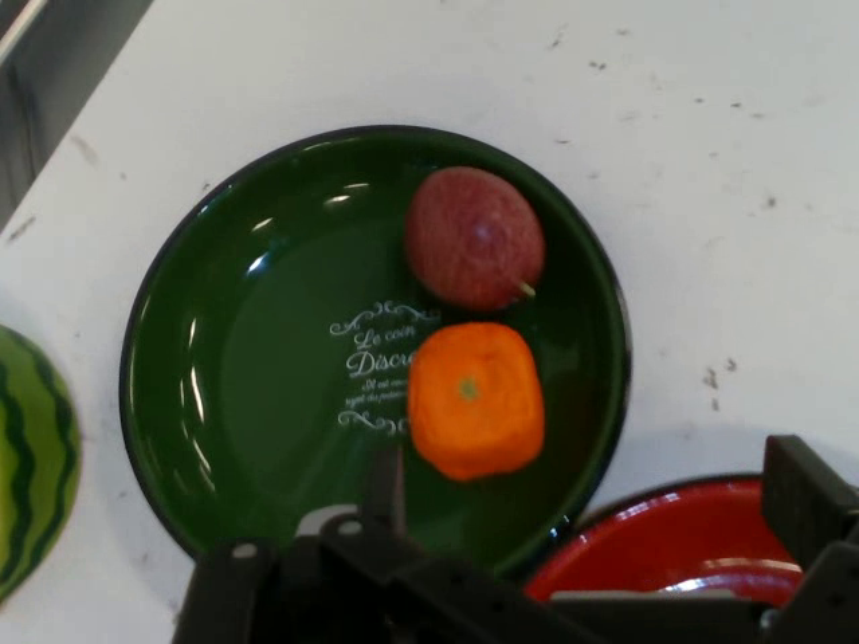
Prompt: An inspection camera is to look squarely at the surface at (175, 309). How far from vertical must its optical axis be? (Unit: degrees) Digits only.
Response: 57

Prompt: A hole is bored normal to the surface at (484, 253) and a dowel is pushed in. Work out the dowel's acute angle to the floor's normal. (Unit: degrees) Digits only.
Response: 32

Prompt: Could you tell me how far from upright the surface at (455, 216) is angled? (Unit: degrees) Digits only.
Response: 80

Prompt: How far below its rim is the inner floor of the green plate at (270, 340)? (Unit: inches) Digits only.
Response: 1.2

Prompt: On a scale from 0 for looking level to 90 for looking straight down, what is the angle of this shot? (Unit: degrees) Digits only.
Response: 68

